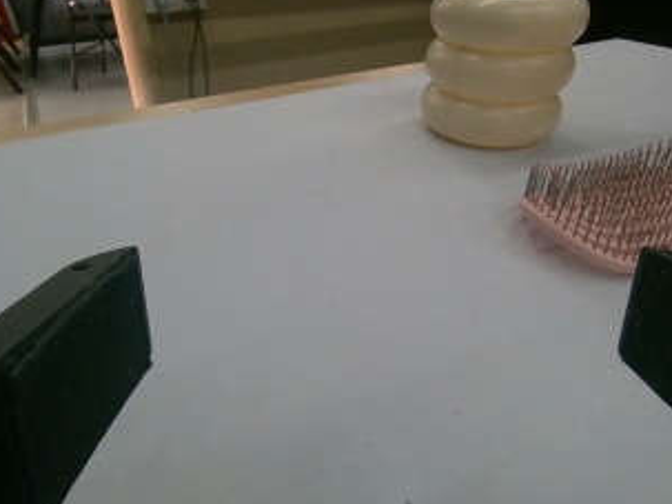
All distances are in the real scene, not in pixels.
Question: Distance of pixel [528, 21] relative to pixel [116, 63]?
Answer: ~351.3 centimetres

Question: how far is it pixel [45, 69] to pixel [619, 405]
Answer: Roughly 381.1 centimetres.

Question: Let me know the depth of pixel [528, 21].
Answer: It's roughly 29.6 centimetres from the lens.

